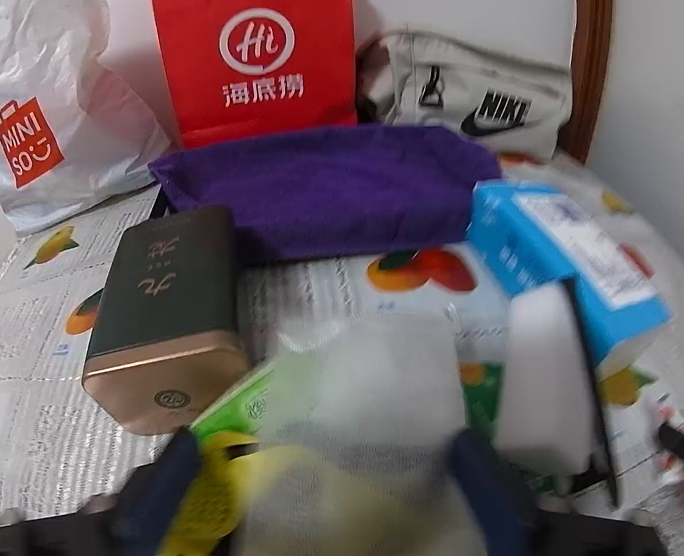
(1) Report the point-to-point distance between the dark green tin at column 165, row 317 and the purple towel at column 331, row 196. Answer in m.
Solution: 0.227 m
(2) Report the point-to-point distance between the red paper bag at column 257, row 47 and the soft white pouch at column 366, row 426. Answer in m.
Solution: 0.410 m
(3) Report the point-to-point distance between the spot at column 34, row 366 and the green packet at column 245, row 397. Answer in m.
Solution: 0.215 m
